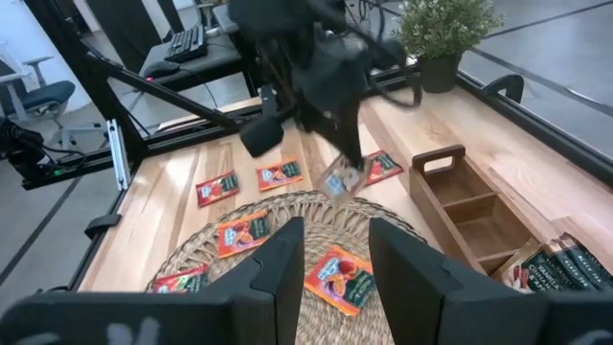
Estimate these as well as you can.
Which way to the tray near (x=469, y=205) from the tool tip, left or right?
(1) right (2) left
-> 1
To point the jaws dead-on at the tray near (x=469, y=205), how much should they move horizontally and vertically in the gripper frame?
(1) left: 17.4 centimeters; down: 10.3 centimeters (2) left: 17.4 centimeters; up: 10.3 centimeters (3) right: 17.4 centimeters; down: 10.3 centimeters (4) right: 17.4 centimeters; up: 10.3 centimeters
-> 3
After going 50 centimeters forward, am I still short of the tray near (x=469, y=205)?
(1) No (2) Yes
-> 1
